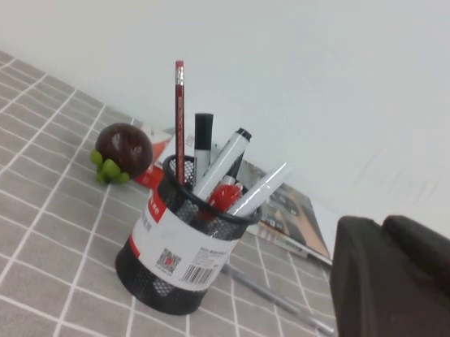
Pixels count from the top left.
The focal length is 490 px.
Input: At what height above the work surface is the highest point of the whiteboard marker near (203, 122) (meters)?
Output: approx. 0.141 metres
